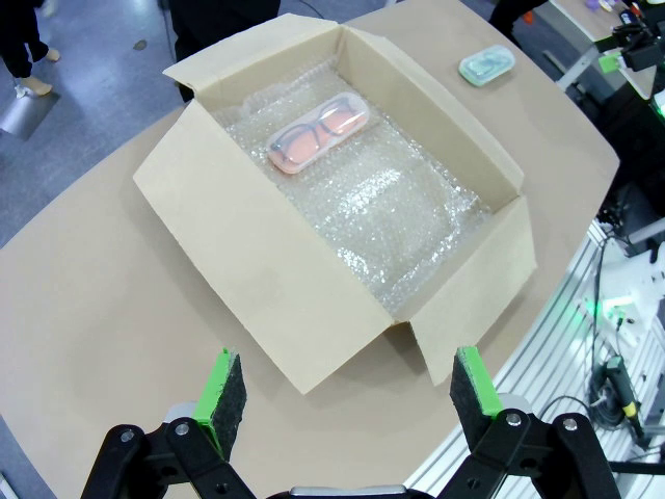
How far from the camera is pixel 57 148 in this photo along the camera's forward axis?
1.340 meters

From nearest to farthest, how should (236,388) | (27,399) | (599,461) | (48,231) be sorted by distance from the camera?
(599,461), (236,388), (27,399), (48,231)

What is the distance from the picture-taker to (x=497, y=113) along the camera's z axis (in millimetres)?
627

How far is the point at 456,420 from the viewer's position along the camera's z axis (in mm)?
446

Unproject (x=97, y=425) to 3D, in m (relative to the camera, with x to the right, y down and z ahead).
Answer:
(-0.282, 0.204, 0.357)

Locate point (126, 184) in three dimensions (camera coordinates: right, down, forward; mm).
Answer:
(-279, -96, 453)

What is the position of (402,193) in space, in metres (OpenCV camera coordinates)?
(0.099, -0.086, 0.518)

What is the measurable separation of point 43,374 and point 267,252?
1.102 ft

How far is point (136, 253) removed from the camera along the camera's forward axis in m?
0.431

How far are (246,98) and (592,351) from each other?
0.853 metres

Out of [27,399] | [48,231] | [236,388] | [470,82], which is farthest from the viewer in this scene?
[470,82]

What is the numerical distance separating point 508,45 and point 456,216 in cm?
53.6

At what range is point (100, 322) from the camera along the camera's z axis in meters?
0.396

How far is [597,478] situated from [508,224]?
41.2 centimetres

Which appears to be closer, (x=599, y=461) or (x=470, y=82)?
(x=599, y=461)

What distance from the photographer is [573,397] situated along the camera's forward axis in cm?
64.2

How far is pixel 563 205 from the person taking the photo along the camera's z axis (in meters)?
0.594

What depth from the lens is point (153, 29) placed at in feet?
5.332

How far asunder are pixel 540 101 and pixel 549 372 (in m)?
0.569

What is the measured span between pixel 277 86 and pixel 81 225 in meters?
0.335

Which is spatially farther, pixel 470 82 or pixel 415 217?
pixel 470 82

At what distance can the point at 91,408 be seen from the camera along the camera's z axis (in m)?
0.362

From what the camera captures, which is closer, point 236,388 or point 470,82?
point 236,388
